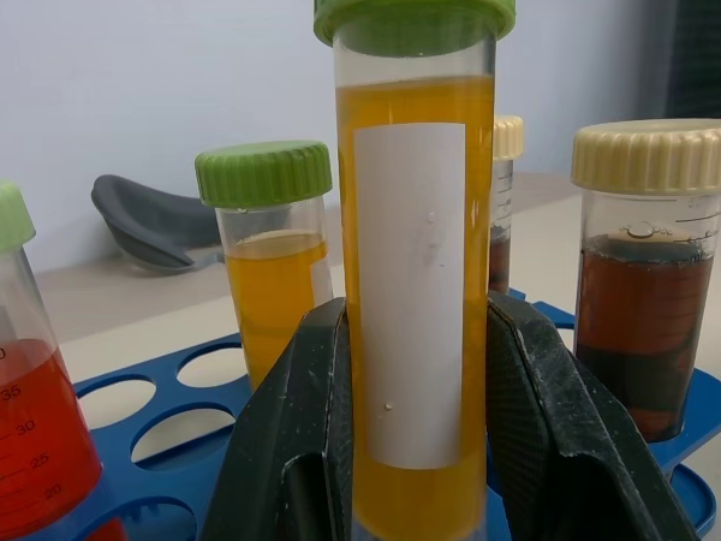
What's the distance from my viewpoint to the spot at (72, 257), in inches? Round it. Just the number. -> 18
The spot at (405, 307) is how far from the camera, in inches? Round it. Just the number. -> 3
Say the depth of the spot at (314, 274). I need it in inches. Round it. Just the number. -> 5
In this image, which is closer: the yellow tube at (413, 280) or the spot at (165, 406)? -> yellow tube at (413, 280)
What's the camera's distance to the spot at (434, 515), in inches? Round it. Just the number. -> 3
